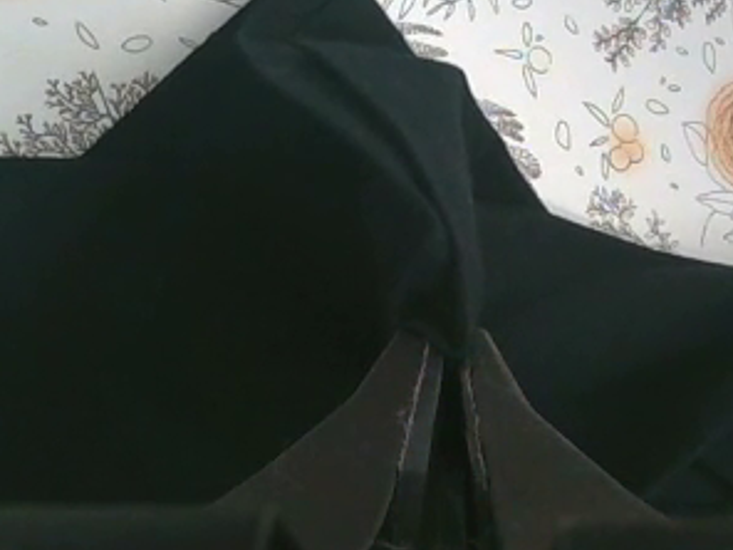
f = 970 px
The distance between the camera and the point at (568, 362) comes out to 11.3 in.
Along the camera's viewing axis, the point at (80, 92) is 9.7 in out.
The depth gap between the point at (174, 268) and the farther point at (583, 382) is 1.7 in.
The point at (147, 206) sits 9.7 in from the camera.
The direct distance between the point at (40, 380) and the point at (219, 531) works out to 8.7 in.
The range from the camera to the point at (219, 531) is 1.5 in.
